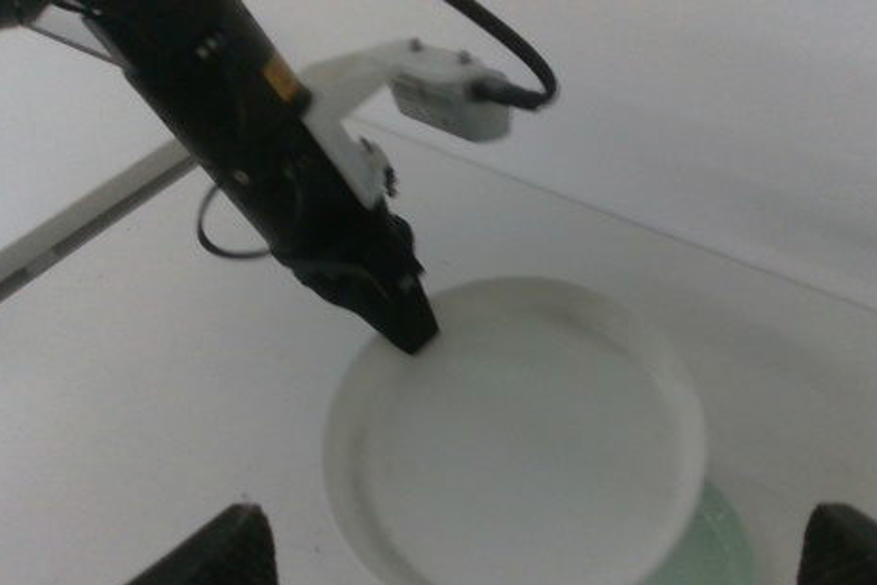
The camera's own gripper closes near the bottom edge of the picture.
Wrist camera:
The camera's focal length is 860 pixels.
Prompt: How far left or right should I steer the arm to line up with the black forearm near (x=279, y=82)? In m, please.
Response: 0.093 m left.

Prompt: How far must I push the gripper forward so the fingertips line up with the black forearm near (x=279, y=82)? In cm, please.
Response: Approx. 25.9 cm.

